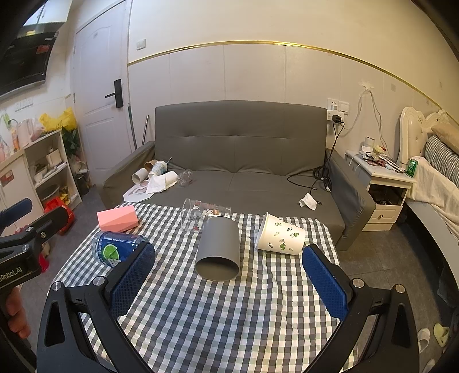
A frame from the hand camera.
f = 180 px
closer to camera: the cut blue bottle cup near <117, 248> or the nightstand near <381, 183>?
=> The cut blue bottle cup.
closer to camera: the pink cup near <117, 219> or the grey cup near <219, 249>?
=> The grey cup.
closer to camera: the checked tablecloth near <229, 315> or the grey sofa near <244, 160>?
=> The checked tablecloth.
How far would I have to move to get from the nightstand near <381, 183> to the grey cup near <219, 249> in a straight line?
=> 42.5 in.
